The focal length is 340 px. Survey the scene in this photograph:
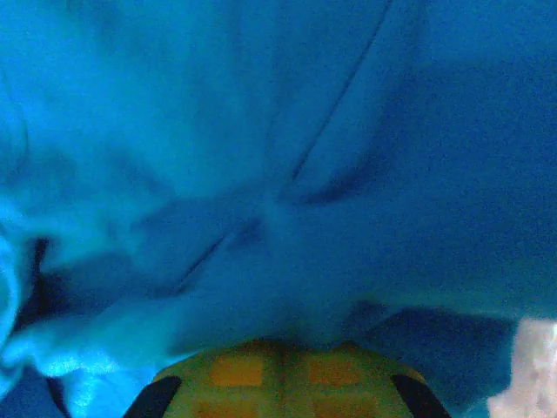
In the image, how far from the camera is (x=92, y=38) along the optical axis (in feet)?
0.26

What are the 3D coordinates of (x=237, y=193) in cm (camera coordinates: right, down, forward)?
(-1.0, -0.5, 8.4)

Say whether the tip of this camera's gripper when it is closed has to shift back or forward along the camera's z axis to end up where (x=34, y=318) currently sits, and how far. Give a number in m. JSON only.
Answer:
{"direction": "forward", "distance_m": 0.020}

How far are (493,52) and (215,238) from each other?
72mm

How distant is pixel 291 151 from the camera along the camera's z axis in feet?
0.25

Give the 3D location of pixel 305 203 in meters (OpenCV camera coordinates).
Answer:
(0.006, -0.002, 0.078)

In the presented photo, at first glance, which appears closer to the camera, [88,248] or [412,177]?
[412,177]

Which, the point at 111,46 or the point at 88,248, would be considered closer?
the point at 111,46

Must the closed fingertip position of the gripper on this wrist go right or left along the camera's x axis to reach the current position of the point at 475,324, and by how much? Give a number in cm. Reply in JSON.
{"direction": "right", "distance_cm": 4.5}

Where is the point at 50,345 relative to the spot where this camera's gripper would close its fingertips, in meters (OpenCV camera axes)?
(-0.073, 0.007, 0.012)

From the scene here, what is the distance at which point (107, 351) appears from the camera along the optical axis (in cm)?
9.6

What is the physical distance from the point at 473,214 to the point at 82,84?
0.314 feet

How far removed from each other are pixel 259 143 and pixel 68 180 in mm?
56

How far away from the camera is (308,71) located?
0.239 ft

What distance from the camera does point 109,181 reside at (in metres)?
0.09

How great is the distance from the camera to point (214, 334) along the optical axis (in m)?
0.08

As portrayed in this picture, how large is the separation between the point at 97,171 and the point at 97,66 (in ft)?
0.09

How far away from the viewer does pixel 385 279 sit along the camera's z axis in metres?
0.07

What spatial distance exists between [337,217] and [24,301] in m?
0.10

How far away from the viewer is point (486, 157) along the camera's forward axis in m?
0.07

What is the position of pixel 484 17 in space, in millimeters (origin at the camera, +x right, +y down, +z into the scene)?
(37, -36, 62)

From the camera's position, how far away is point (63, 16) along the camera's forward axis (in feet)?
0.26

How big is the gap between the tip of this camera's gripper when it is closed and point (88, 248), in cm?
6.3

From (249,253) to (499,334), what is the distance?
62 mm
